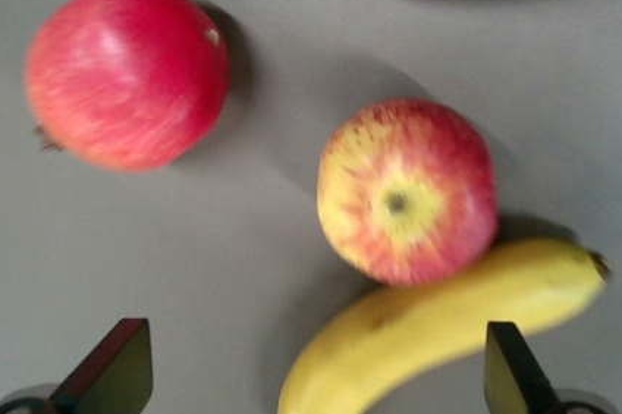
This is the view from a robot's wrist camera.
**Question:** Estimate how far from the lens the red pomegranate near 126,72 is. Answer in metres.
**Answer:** 0.203 metres.

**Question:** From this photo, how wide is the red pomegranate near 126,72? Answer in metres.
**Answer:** 0.078 metres.

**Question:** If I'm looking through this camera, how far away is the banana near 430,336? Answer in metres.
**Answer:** 0.248 metres.

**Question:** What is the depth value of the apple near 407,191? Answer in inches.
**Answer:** 8.3 inches.

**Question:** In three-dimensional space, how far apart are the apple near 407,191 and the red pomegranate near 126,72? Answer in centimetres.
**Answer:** 11.0 centimetres.

